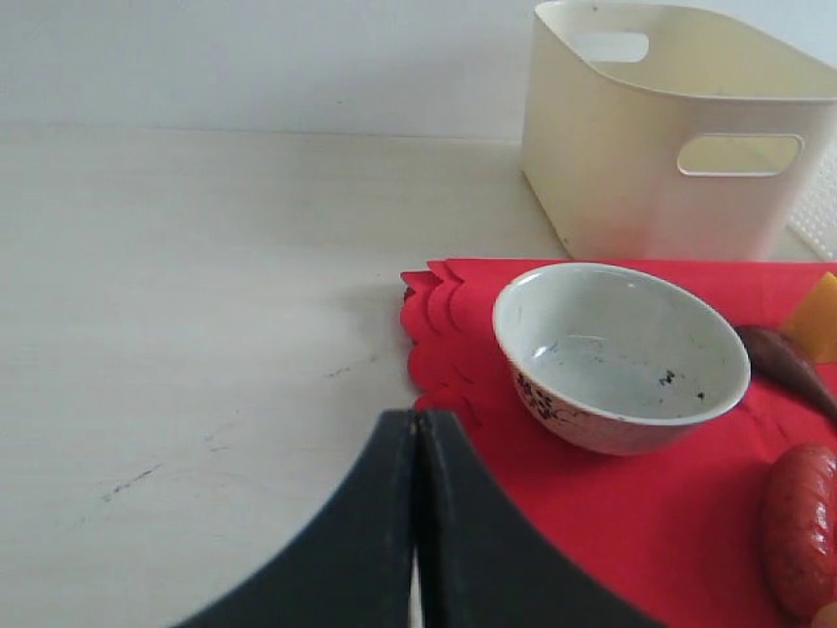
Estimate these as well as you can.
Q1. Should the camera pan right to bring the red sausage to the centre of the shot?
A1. yes

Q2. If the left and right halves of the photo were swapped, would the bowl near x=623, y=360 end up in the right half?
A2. no

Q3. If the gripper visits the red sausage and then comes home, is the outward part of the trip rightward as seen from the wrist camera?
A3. yes

